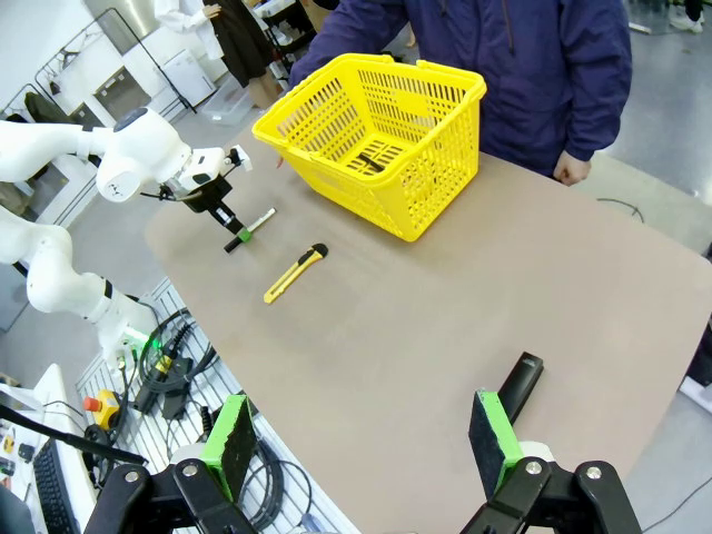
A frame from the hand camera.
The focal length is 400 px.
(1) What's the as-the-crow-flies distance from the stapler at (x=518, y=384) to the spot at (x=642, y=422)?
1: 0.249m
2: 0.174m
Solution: 2
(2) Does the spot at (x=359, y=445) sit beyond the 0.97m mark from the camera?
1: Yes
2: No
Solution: 2
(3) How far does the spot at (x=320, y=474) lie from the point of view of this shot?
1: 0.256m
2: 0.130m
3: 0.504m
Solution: 3
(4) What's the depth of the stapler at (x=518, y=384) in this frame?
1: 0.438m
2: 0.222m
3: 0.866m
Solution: 1
